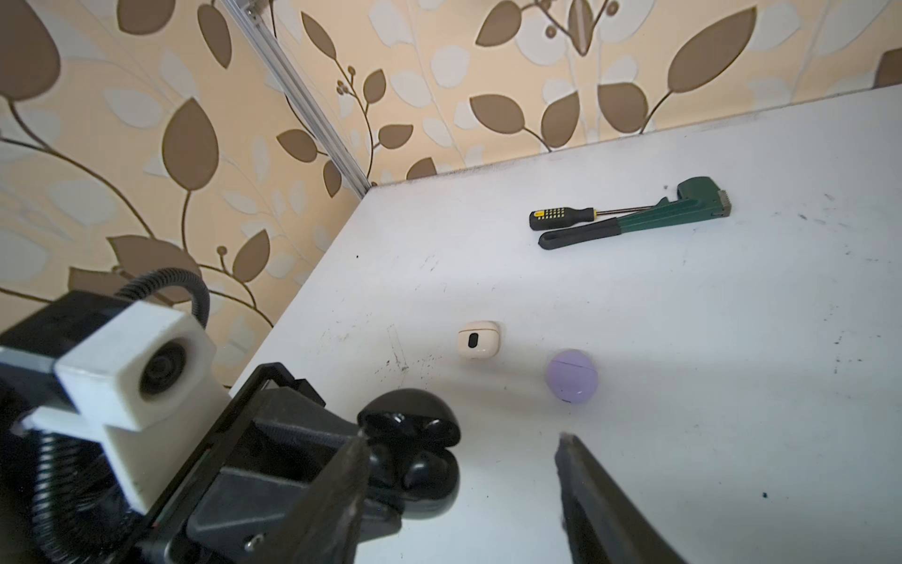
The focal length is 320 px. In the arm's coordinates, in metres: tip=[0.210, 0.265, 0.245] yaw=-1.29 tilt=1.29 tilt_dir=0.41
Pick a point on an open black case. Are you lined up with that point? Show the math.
Open black case: at (412, 408)
Going straight down, the gripper lands at: (576, 554)
Gap right in the image ≈ -0.033 m
Gap up in the image ≈ 0.029 m
Image right, in the arm's axes = (cos(yaw), sin(yaw)) = (cos(-1.29), sin(-1.29)) = (0.277, -0.961)
Image up, in the arm's axes = (-sin(yaw), cos(yaw)) = (0.961, 0.277)
Move = gap right × image right + gap up × image up = -0.033 × (0.277, -0.961) + 0.029 × (0.961, 0.277) = (0.019, 0.040) m
Target = tip + move = (0.210, 0.265) + (0.019, 0.040) = (0.229, 0.305) m
Distance to move = √(0.019² + 0.040²) = 0.044 m
Lined up (within 0.02 m)? 0.044 ≥ 0.02, so no
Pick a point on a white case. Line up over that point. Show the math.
White case: at (478, 340)
Going straight down, the gripper lands at: (576, 554)
Gap right in the image ≈ -0.063 m
Gap up in the image ≈ 0.187 m
Image right, in the arm's axes = (cos(yaw), sin(yaw)) = (cos(-1.29), sin(-1.29)) = (0.277, -0.961)
Image up, in the arm's axes = (-sin(yaw), cos(yaw)) = (0.961, 0.277)
Move = gap right × image right + gap up × image up = -0.063 × (0.277, -0.961) + 0.187 × (0.961, 0.277) = (0.162, 0.112) m
Target = tip + move = (0.210, 0.265) + (0.162, 0.112) = (0.372, 0.377) m
Distance to move = √(0.162² + 0.112²) = 0.197 m
Lined up to begin with (within 0.02 m)? 0.197 ≥ 0.02, so no
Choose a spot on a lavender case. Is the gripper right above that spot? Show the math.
Lavender case: at (572, 376)
Going straight down, the gripper lands at: (576, 554)
Gap right in the image ≈ 0.032 m
Gap up in the image ≈ 0.125 m
Image right, in the arm's axes = (cos(yaw), sin(yaw)) = (cos(-1.29), sin(-1.29)) = (0.277, -0.961)
Image up, in the arm's axes = (-sin(yaw), cos(yaw)) = (0.961, 0.277)
Move = gap right × image right + gap up × image up = 0.032 × (0.277, -0.961) + 0.125 × (0.961, 0.277) = (0.129, 0.004) m
Target = tip + move = (0.210, 0.265) + (0.129, 0.004) = (0.339, 0.269) m
Distance to move = √(0.129² + 0.004²) = 0.129 m
Lined up (within 0.02 m)? 0.129 ≥ 0.02, so no
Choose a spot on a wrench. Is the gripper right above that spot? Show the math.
Wrench: at (659, 212)
Going straight down, the gripper lands at: (576, 554)
Gap right in the image ≈ 0.185 m
Gap up in the image ≈ 0.303 m
Image right, in the arm's axes = (cos(yaw), sin(yaw)) = (cos(-1.29), sin(-1.29)) = (0.277, -0.961)
Image up, in the arm's axes = (-sin(yaw), cos(yaw)) = (0.961, 0.277)
Move = gap right × image right + gap up × image up = 0.185 × (0.277, -0.961) + 0.303 × (0.961, 0.277) = (0.342, -0.094) m
Target = tip + move = (0.210, 0.265) + (0.342, -0.094) = (0.552, 0.171) m
Distance to move = √(0.342² + (-0.094)²) = 0.355 m
Lined up (within 0.02 m)? 0.355 ≥ 0.02, so no
